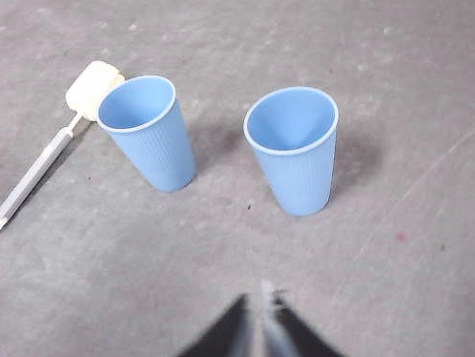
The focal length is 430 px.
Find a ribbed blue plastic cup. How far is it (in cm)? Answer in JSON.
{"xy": [139, 113], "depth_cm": 46.9}
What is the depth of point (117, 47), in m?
0.696
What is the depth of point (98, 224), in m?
0.486
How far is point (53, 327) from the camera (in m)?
0.420
